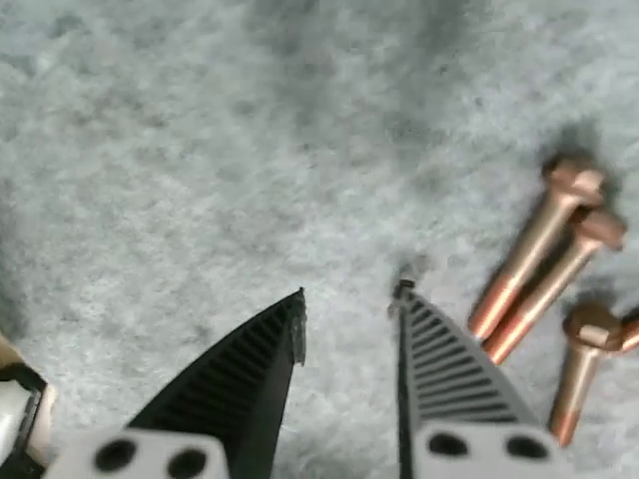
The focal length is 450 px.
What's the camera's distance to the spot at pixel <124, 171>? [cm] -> ~15.3 cm
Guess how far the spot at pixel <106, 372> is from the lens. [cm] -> ~19.1 cm
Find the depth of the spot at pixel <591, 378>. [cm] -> ~18.0 cm
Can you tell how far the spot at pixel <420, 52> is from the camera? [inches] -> ~5.4 in
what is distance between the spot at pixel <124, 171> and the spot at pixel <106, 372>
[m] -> ~0.091 m
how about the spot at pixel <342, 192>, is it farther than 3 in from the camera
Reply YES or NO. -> YES
